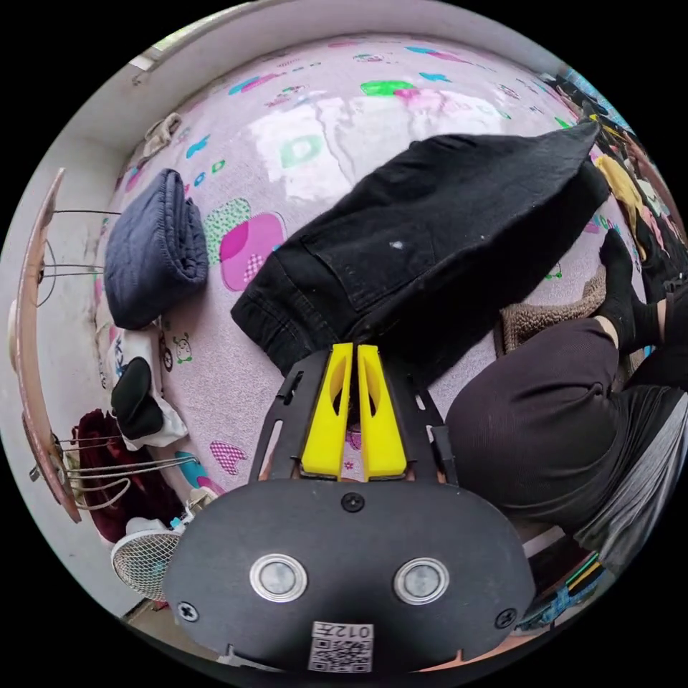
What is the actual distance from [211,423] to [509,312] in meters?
0.529

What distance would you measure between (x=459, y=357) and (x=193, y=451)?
22.08 inches

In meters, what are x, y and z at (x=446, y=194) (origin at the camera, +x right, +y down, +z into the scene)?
(0.146, -0.222, 0.218)

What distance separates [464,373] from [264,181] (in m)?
0.451

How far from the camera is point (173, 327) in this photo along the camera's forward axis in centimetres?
32.5

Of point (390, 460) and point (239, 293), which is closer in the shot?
point (390, 460)

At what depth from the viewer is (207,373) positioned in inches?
12.62

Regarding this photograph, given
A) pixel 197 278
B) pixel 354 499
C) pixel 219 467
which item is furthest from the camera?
pixel 219 467

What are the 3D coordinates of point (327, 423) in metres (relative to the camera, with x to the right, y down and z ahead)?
(-0.007, 0.030, 0.076)

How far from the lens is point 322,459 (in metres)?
0.063

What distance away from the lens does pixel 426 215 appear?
22.9cm

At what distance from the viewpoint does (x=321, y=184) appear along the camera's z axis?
0.829 ft

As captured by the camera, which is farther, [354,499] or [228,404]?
[228,404]

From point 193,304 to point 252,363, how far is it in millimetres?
177

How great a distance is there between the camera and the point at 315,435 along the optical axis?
0.071 meters

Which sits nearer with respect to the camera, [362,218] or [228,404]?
[362,218]

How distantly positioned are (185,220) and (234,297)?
0.668 ft

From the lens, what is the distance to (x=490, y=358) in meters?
0.235

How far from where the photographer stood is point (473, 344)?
0.237 m

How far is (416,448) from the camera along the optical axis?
0.065 metres

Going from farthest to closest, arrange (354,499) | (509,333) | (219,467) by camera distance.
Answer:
(219,467)
(509,333)
(354,499)

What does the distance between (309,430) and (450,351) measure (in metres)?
0.222

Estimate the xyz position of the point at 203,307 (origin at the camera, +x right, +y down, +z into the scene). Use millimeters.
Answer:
(-258, -74, 307)
